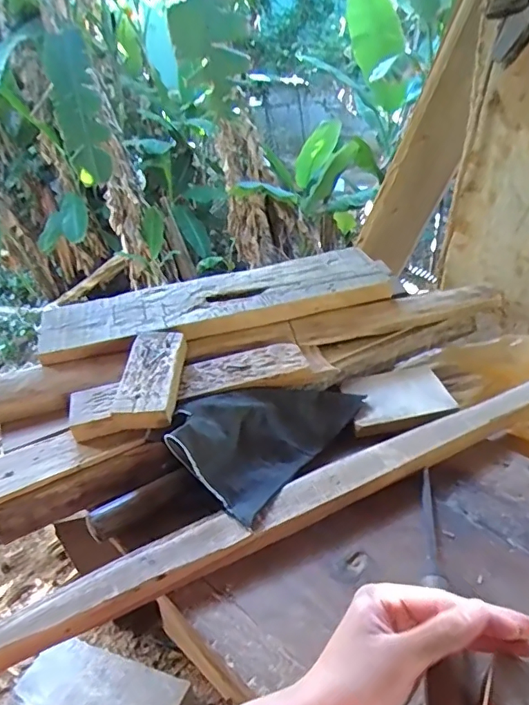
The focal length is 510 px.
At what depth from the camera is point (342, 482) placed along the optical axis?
503 mm

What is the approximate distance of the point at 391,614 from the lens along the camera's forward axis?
0.337m

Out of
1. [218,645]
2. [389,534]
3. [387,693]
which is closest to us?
[387,693]

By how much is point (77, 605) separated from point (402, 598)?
0.265m

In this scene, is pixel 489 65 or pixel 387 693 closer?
pixel 387 693

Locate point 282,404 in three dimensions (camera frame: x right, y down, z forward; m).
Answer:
(0.020, 0.059, 0.583)

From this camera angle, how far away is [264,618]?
0.427 meters

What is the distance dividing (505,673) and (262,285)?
0.507 m

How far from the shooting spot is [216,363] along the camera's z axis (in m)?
0.614

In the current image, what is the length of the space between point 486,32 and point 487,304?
1.067 feet

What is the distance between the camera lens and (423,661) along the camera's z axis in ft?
1.003

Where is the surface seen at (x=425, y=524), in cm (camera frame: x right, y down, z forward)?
(14.8, 15.8, 47.2)

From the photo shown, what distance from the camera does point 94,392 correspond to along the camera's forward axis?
59.2cm

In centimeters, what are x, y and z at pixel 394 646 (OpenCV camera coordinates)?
(7.9, 17.8, 31.1)

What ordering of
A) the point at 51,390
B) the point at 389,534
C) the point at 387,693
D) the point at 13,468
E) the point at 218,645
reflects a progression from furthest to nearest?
the point at 51,390
the point at 13,468
the point at 389,534
the point at 218,645
the point at 387,693

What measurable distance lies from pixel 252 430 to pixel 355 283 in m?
0.253

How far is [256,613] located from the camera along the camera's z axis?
430mm

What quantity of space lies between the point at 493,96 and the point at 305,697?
0.659 meters

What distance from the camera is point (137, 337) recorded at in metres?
0.618

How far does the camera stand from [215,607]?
1.453 ft

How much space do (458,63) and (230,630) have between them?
30.36 inches

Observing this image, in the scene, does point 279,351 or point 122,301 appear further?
point 122,301

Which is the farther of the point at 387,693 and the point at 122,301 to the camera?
the point at 122,301
